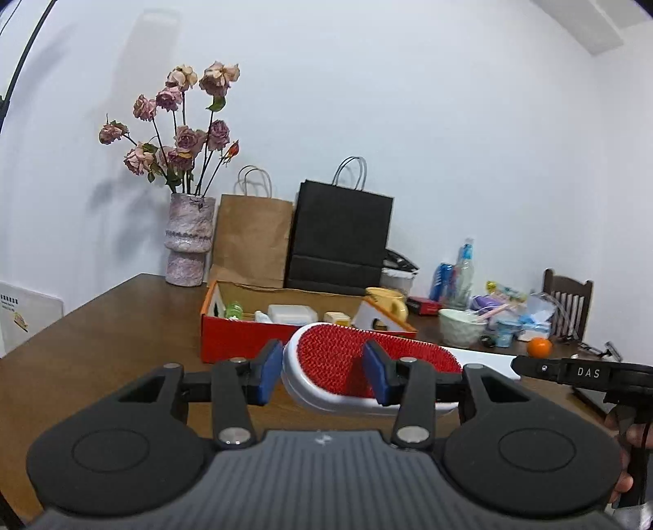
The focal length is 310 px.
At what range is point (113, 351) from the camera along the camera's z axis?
34.2 cm

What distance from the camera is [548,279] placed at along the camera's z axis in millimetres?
1006

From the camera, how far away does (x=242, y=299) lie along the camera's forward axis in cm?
61.0

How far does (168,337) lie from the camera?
0.439 meters

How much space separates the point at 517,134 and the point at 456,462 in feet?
4.433

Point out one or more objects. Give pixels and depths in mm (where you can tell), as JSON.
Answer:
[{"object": "lint brush", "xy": [367, 367]}, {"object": "red cardboard box", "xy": [240, 338], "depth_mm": 392}]

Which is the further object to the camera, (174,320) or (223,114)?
(223,114)

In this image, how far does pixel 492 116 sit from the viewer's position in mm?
949

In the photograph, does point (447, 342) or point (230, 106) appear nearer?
point (447, 342)

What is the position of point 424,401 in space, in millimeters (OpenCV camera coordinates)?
(27, 36, 75)

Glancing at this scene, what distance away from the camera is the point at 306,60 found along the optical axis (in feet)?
2.626

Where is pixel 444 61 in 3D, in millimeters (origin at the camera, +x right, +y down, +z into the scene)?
(446, -788, 879)

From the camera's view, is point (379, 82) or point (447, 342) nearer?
point (447, 342)

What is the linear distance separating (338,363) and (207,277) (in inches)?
29.60

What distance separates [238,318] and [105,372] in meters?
0.275

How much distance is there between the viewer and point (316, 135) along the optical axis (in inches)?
33.66

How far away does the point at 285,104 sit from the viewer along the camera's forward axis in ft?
2.688

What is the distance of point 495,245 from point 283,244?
2.621ft
